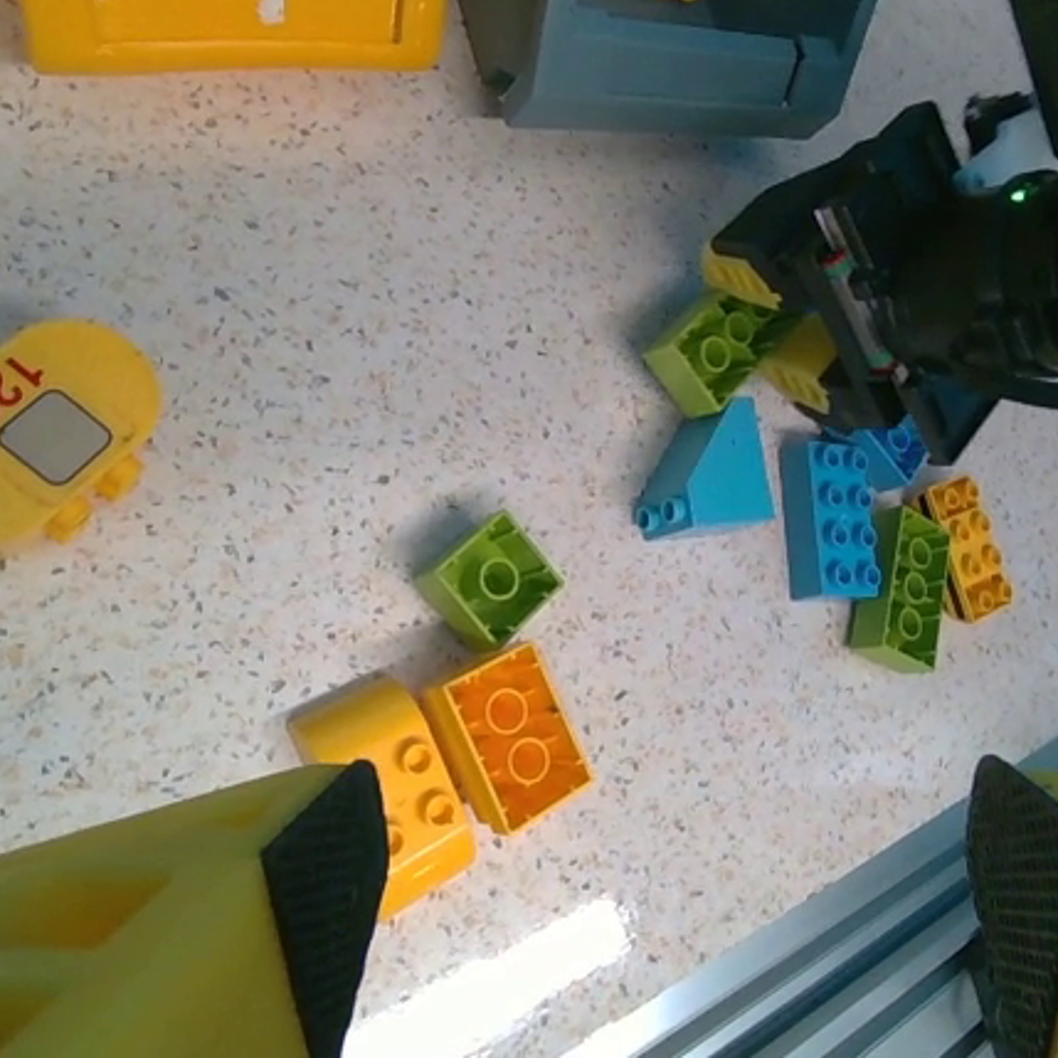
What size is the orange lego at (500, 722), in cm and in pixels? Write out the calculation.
Actual size ≈ 4.7 cm
Edge pixels: (474, 667), (544, 814)
Apparent size = √((544 - 474)² + (814 - 667)²) = 163 px
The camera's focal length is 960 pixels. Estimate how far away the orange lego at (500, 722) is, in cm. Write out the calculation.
Depth = focal length · actual size / apparent size = 960 · 4.7 / 163 = 27.7 cm
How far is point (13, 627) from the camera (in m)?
0.243
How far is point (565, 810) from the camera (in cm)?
31.5
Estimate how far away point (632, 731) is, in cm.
33.7
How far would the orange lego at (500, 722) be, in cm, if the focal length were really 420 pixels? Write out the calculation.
Depth = focal length · actual size / apparent size = 420 · 4.7 / 163 = 12.1 cm
